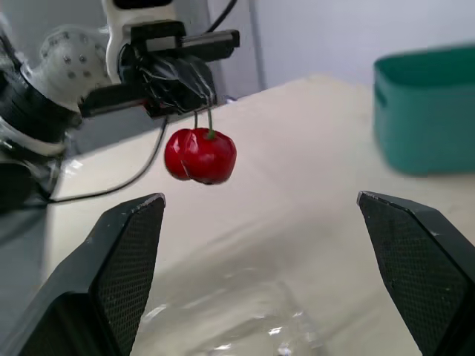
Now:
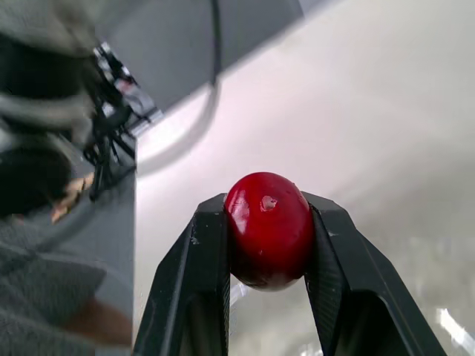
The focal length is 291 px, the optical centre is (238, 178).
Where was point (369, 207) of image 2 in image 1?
[243, 253]
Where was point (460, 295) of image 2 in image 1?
[283, 312]
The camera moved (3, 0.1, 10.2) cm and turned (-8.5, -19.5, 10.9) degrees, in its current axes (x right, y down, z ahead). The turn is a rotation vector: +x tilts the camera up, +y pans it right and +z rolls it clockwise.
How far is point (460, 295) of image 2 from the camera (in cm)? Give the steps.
In image 1: (283, 312)
Lens distortion: small
Without the rotation = (283, 312) rotated by (8.5, 19.5, -10.9) degrees = (412, 255)
Shift in x = 412 - 460 = -48 px
Pixels from centre = 412 - 238 = 174 px
Depth = (focal length * move right - pixels from centre * move ahead) / shift = (291 * 3 - 174 * 10.2) / (-48) = (873 - 1774.8) / (-48) = -901.8 / (-48) = 18.8 cm
